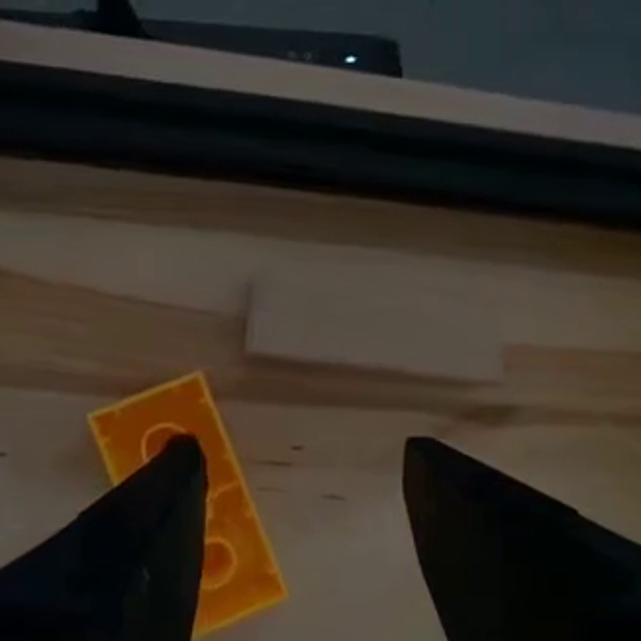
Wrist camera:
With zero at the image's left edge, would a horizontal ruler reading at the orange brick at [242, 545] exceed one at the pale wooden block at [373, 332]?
no

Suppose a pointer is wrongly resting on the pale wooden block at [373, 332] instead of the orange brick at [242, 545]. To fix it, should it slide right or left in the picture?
left

